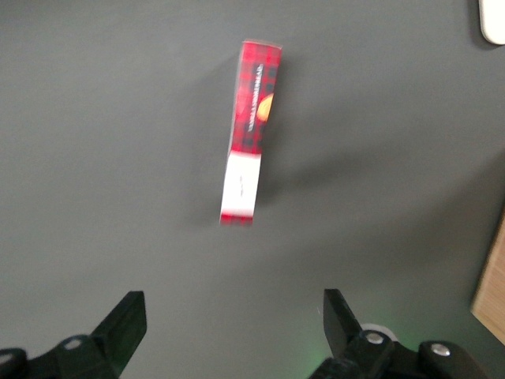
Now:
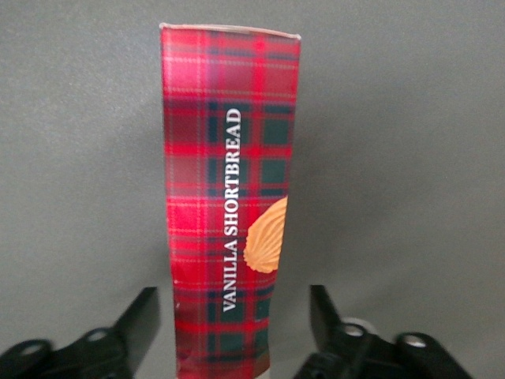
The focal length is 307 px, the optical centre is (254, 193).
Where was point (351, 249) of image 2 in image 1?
[305, 148]
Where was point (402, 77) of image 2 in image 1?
[337, 63]
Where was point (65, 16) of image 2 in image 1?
[192, 21]
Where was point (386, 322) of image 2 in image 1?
[321, 193]
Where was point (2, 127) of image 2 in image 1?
[158, 65]
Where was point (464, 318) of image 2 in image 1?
[365, 200]
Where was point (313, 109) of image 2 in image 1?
[293, 74]
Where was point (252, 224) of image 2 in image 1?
[260, 103]
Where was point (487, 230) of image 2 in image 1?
[379, 150]
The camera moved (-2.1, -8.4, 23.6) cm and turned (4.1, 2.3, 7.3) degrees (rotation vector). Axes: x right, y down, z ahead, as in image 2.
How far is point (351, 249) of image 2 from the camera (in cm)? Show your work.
Same point in image 1: (305, 148)
Lens distortion: small
Corrected for the turn = (305, 148) rotated by (-4.1, -2.3, -7.3) degrees = (287, 165)
Parallax in y = 165 - 249 = -84 px
Pixels from centre = 165 - 193 = -28 px
Depth = (focal length * move down - pixels from centre * move ahead) / parallax = (307 * (-8.4) - (-28) * 23.6) / (-84) = (-2578.8 - (-660.8)) / (-84) = -1918 / (-84) = 22.8 cm
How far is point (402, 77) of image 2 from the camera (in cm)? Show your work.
Same point in image 1: (337, 63)
Lens distortion: small
Corrected for the turn = (337, 63) rotated by (-4.1, -2.3, -7.3) degrees = (307, 81)
Parallax in x = 307 - 402 = -95 px
Pixels from centre = 307 - 254 = 53 px
Depth = (focal length * move right - pixels from centre * move ahead) / parallax = (307 * (-2.1) - 53 * 23.6) / (-95) = (-644.7 - 1250.8) / (-95) = -1895.5 / (-95) = 20.0 cm
